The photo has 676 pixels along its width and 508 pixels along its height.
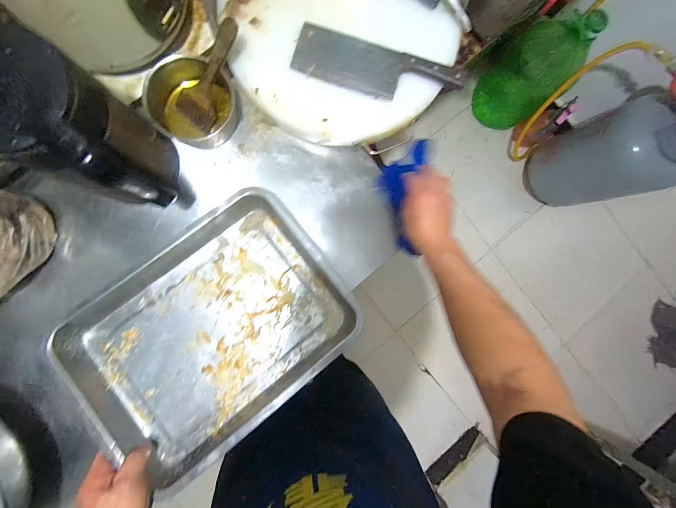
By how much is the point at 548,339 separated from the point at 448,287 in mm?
1174

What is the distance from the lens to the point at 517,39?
1.089 meters

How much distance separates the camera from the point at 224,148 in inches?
21.05

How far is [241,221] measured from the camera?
1.666ft

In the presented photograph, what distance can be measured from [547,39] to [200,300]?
4.407 ft

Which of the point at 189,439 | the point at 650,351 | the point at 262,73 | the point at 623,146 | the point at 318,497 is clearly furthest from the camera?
the point at 650,351

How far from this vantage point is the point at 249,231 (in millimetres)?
504

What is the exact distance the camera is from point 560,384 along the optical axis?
1.040ft

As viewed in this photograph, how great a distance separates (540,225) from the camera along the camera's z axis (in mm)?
1478

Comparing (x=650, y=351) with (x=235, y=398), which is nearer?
(x=235, y=398)

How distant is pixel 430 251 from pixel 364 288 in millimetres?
942

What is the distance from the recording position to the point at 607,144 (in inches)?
43.57

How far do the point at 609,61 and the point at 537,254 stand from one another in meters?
0.843

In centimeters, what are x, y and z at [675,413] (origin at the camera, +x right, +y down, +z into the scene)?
(156.8, 74.2, 137.9)

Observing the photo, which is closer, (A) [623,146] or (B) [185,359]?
(B) [185,359]

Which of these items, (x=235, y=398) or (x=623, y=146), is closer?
(x=235, y=398)

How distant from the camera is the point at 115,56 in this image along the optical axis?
44.4 cm

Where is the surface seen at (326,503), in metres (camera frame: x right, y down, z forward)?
(-0.012, 0.263, 0.313)

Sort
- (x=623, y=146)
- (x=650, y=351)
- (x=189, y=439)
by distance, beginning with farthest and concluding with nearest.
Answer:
(x=650, y=351), (x=623, y=146), (x=189, y=439)

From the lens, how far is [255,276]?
1.610 ft

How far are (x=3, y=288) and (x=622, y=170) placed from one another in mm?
1717

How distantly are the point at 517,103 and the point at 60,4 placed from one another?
4.521ft

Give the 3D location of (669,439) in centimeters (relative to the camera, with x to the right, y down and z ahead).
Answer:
(151.0, 84.6, 135.4)
